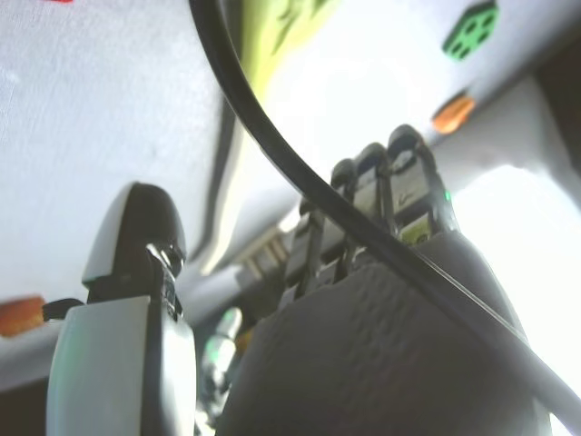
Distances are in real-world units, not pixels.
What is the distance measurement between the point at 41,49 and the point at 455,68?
0.34m

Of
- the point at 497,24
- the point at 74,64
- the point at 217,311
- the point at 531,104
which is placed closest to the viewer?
the point at 74,64

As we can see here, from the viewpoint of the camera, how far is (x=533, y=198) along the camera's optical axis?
465 mm

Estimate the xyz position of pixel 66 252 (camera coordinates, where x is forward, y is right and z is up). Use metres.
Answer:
(0.256, -0.212, -0.023)

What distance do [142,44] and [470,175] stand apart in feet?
1.64

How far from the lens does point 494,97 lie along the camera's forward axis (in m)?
0.45

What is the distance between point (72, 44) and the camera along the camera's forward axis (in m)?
0.13

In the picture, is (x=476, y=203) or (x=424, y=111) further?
(x=476, y=203)

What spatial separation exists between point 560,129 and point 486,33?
0.28m

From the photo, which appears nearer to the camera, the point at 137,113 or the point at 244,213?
the point at 137,113

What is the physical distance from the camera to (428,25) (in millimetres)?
230

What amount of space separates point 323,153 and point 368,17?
0.492 ft

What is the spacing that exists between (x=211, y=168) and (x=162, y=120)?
0.230 feet

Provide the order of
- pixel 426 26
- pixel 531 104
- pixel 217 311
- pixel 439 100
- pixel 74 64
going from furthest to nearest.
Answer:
pixel 217 311
pixel 531 104
pixel 439 100
pixel 426 26
pixel 74 64

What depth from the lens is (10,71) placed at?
0.404 feet

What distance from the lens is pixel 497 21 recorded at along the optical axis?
10.13 inches

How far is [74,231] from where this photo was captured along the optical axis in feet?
0.78

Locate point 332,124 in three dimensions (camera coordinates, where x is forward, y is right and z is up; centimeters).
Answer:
(28.8, 2.5, 10.0)

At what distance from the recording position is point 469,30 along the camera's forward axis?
0.25 m

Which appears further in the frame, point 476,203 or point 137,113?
point 476,203

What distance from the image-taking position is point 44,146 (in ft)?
0.53

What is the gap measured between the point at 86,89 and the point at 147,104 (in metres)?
0.03

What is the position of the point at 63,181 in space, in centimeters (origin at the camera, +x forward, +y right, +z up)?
(18.9, -15.9, 3.0)
